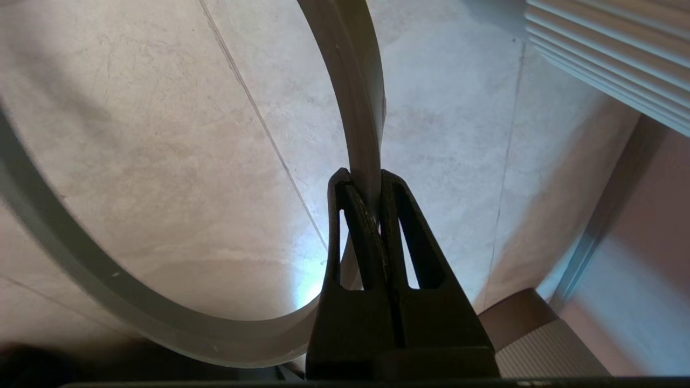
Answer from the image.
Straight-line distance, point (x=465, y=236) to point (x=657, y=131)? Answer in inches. 14.2
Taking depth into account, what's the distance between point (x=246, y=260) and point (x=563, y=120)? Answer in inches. 20.3
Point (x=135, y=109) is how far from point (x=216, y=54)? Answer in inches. 3.4
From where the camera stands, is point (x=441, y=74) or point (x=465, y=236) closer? point (x=441, y=74)
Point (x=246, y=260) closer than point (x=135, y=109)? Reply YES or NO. NO
